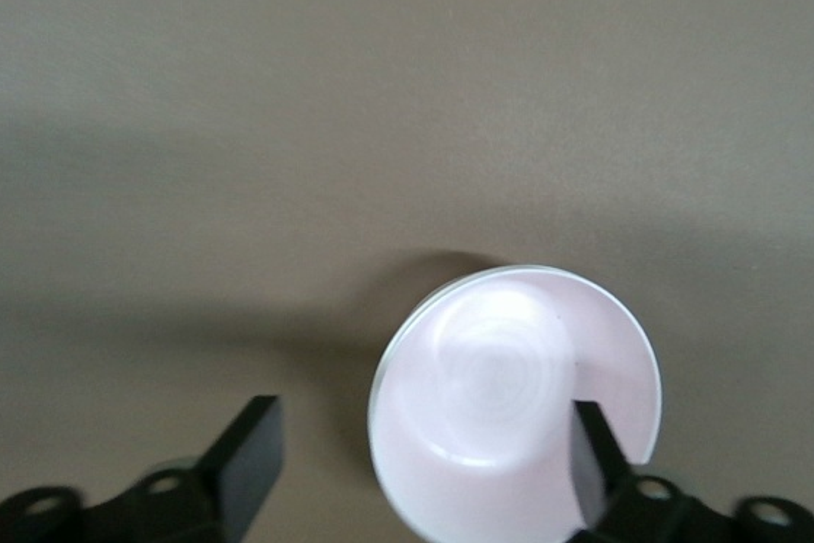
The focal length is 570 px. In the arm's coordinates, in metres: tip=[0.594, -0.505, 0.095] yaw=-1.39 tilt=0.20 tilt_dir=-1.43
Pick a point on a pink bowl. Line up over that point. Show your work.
Pink bowl: pixel (516, 415)
Going straight down, the gripper lands at: (400, 353)
Offset right in the image ≈ 0.054 m
Offset up in the image ≈ -0.035 m
Image right, in the arm's axes = (cos(yaw), sin(yaw)) = (cos(-1.39), sin(-1.39)) = (0.180, -0.984)
Image up, in the arm's axes = (-sin(yaw), cos(yaw)) = (0.984, 0.180)
Move = offset right * image right + offset up * image up = 0.054 * (0.180, -0.984) + (-0.035) * (0.984, 0.180) = (-0.025, -0.059) m
New position = tip + move = (0.594, -0.505) + (-0.025, -0.059) = (0.569, -0.564) m
Distance to move = sqrt((-0.025)^2 + (-0.059)^2) = 0.064 m
Already lined up (within 0.02 m)? 0.064 >= 0.02, so no
